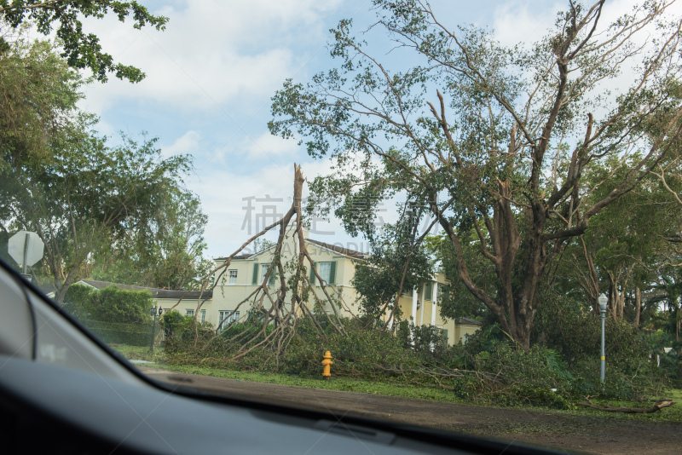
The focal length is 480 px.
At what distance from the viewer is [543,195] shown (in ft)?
45.0

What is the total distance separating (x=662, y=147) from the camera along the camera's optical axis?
13.4 meters

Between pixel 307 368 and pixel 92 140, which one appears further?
pixel 92 140

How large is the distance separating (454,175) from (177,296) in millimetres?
9036

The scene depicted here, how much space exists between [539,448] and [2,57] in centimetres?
1363

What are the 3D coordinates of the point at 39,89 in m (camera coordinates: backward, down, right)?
(-11.50, -3.32, -7.26)

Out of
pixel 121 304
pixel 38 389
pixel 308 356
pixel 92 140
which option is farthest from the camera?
pixel 92 140

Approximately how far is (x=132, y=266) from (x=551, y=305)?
13.7m

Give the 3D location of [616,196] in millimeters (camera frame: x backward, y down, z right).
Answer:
(-12898, -841, 7452)

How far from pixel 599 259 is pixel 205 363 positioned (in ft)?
54.0

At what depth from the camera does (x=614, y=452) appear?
4832 mm

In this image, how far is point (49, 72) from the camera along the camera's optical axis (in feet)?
39.4

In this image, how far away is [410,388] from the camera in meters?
11.2

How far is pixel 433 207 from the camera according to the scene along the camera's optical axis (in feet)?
46.7

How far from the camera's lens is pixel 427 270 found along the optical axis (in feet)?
52.7

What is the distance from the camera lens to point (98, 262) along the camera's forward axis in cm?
1191

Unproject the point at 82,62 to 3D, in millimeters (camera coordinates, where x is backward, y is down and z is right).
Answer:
(-10453, -3612, -5666)

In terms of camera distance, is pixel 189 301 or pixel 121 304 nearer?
pixel 121 304

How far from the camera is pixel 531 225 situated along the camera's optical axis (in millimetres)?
14477

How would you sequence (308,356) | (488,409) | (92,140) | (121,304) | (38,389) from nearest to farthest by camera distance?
(38,389) < (121,304) < (488,409) < (308,356) < (92,140)

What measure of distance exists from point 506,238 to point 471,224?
1149mm

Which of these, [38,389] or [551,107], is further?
[551,107]

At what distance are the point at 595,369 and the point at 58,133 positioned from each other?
55.0 ft
